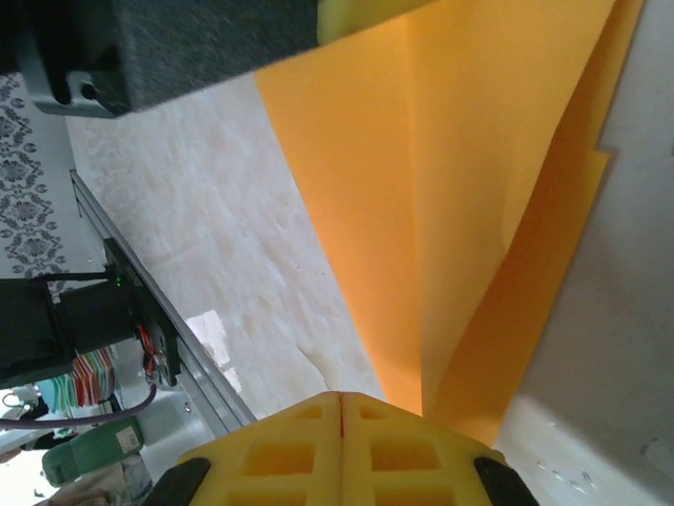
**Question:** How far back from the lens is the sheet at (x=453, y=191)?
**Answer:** 92 millimeters.

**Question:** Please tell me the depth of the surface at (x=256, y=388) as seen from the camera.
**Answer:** 230 millimeters.

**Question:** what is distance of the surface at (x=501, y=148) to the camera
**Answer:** 81 millimeters.

